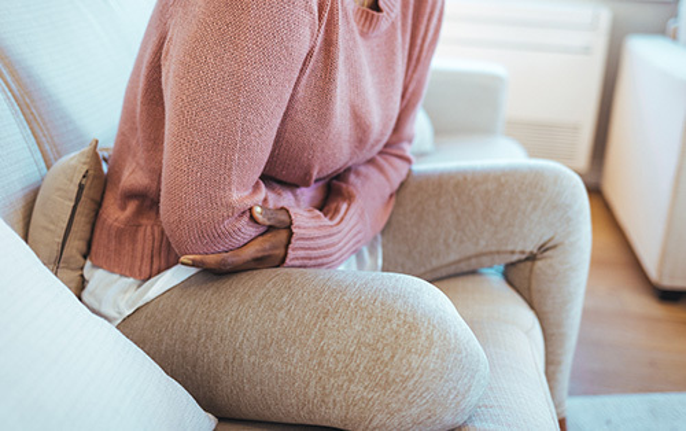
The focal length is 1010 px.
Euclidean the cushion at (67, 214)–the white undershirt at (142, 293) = 0.20 m.
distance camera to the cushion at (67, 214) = 1.82 m.
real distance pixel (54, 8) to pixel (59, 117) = 0.22 m.
